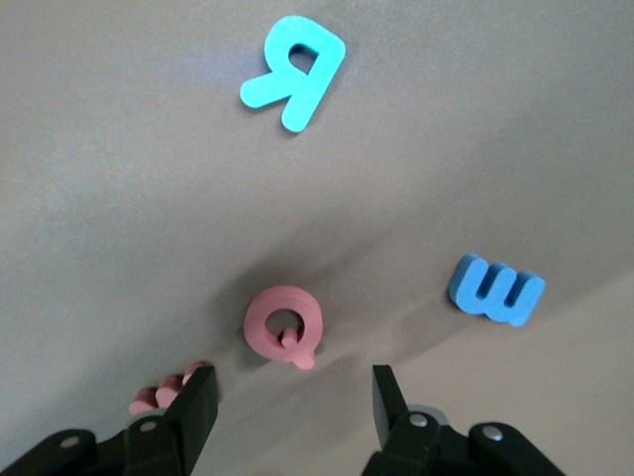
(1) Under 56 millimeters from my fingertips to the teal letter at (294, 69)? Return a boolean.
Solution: false
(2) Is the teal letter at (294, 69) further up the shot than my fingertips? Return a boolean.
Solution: true
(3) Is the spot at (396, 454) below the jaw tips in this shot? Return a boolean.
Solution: true
